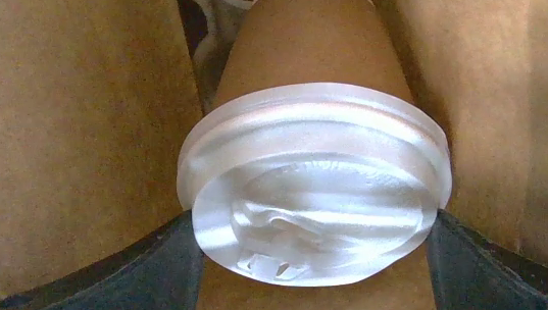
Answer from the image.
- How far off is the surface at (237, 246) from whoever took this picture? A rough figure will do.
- 5 in
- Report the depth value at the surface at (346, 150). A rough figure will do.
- 4 in
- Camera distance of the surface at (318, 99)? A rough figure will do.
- 4 in
